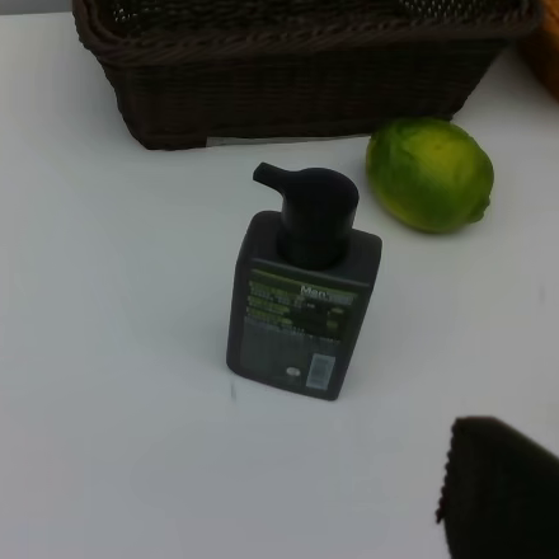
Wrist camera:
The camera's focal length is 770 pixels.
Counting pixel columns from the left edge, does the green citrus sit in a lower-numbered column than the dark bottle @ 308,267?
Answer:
no
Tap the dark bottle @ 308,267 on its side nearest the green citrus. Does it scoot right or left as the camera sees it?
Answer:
left
